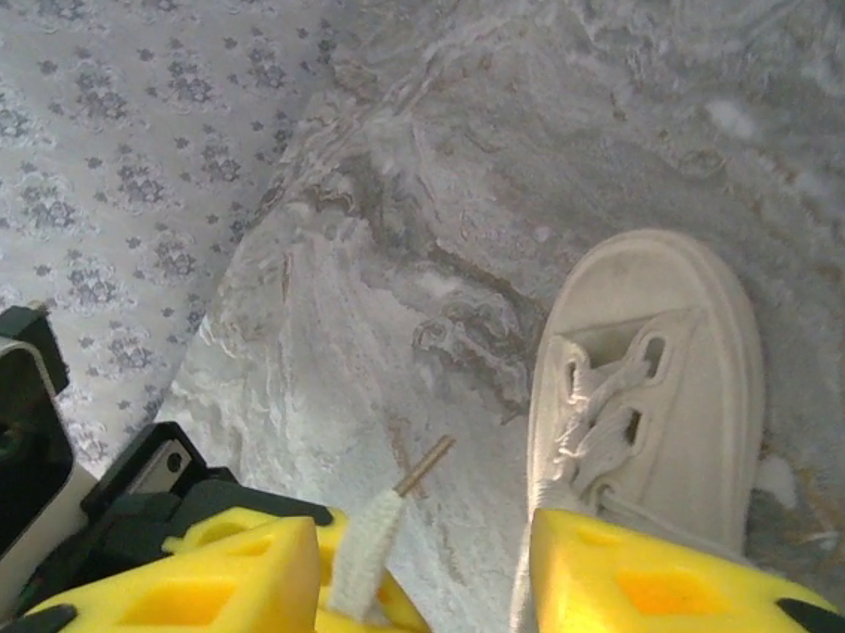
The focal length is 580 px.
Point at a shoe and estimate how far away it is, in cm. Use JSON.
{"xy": [646, 417], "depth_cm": 21.9}
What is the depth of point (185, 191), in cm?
62.3
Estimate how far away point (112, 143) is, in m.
0.567
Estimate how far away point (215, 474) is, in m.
0.189
